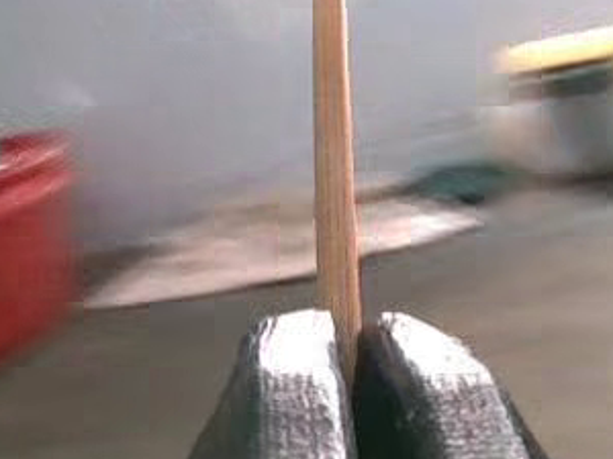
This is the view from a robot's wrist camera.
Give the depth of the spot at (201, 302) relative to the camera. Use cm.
around 50.3 cm
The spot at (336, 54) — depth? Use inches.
around 4.5 in
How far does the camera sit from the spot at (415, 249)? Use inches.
around 19.4 in
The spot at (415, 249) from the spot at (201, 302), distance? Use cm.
around 13.3 cm
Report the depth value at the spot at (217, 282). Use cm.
around 52.3 cm
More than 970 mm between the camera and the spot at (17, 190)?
no
